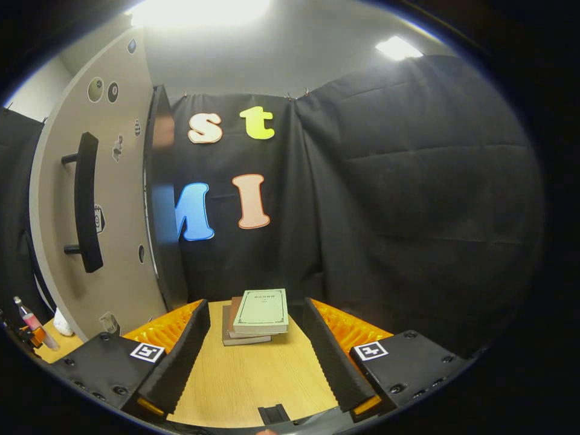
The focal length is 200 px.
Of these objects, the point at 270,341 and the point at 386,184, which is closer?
the point at 270,341

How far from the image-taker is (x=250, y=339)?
0.474 metres

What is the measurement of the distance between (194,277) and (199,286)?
0.183 ft

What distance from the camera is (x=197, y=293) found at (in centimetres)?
75.3

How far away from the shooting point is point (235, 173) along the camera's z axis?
2.709 ft

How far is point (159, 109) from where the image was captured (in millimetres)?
340

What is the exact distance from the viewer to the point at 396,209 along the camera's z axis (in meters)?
0.680

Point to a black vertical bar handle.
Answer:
(86,202)

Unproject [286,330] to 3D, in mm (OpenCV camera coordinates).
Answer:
(4, 368, 473)

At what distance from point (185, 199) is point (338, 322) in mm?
820

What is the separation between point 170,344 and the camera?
0.065m

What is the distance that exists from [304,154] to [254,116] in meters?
0.348

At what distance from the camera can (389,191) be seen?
0.694 metres

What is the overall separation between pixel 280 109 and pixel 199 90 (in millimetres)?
510

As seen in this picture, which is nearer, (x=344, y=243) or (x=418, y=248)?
(x=418, y=248)

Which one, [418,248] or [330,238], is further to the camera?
[330,238]

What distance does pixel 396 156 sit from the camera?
2.122 feet

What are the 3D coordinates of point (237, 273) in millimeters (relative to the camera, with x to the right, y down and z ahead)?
(-231, 290, 819)
